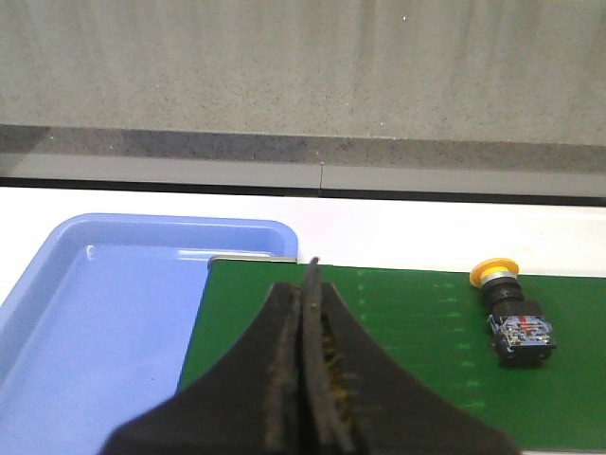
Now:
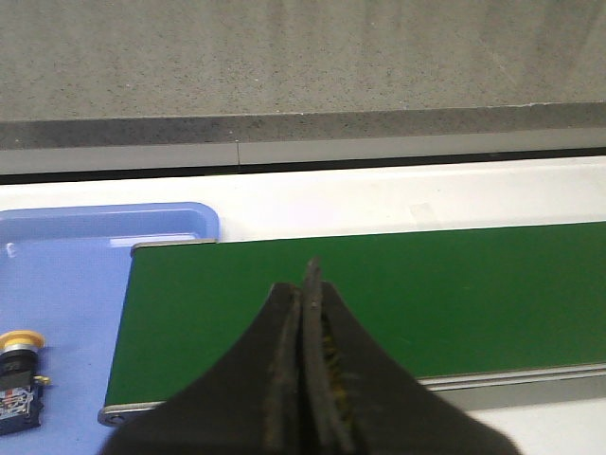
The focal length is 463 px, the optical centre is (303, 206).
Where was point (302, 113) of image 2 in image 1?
[394, 138]
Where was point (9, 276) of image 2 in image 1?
[87, 277]
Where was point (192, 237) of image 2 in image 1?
[268, 255]
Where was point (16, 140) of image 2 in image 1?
[111, 147]
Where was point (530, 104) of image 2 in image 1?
out of view
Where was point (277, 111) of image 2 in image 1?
[368, 134]
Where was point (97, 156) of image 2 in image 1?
[183, 169]
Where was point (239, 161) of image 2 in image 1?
[322, 184]
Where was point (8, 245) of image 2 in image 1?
[89, 247]
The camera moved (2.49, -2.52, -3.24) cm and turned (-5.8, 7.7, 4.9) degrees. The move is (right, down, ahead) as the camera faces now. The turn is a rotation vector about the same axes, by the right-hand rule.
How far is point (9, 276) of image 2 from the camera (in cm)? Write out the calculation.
In image 1: (87, 277)
Lens distortion: small
Without the rotation = (87, 277) rotated by (5.8, -7.7, -4.9) degrees = (15, 255)
Disparity in y = 255 - 276 = -21 px
Pixels from centre = 255 - 206 = 49 px
Depth = (focal length * move down - pixels from centre * move ahead) / disparity = (463 * (-2.52) - 49 * (-3.24)) / (-21) = (-1166.76 - (-158.76)) / (-21) = -1008 / (-21) = 48.0 cm
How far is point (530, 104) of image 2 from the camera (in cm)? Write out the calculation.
In image 1: out of view, so can't triangulate
Estimated depth ~ 60.1 cm
